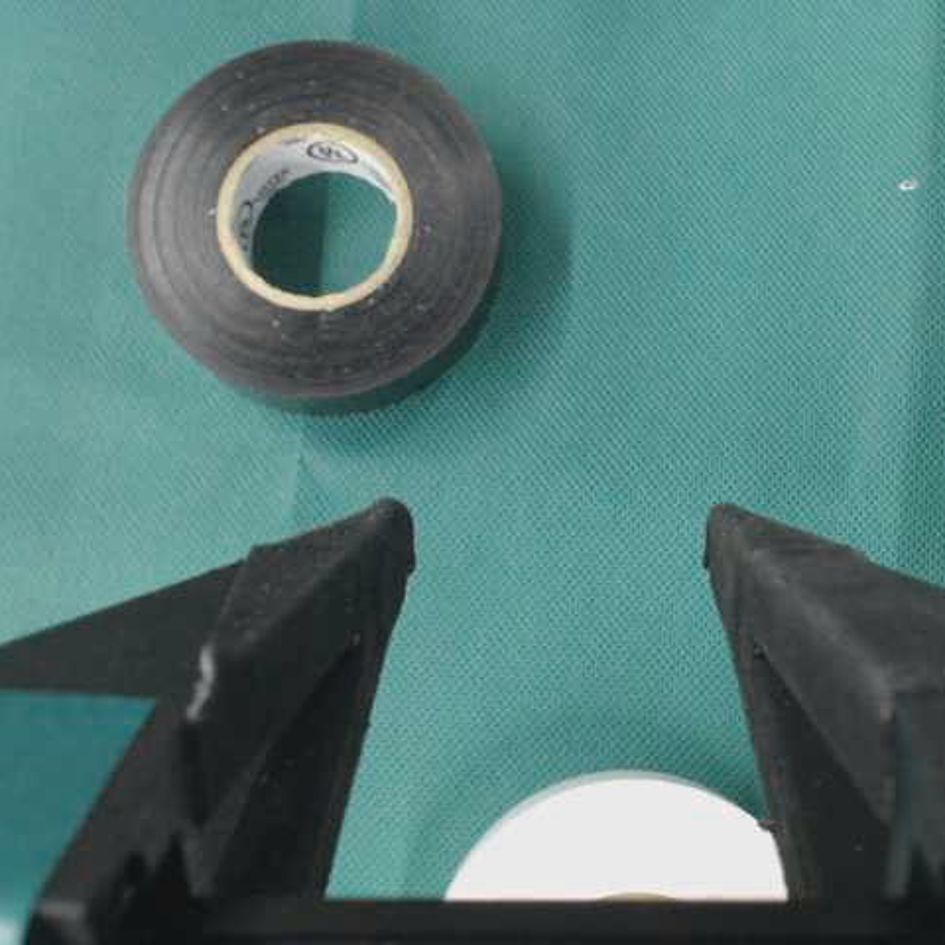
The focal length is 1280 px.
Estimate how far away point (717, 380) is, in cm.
25.8
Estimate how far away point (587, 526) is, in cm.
25.3
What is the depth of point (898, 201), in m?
0.26
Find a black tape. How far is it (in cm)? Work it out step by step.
Location: (363, 353)
Edge pixels: (130, 209), (498, 240)
Span in the image = sqrt((498 - 130)^2 + (240 - 209)^2) = 369 px
True span: about 6.9 cm
Distance = focal length * true span / span in the image = 1280 * 6.9 / 369 = 23.9 cm
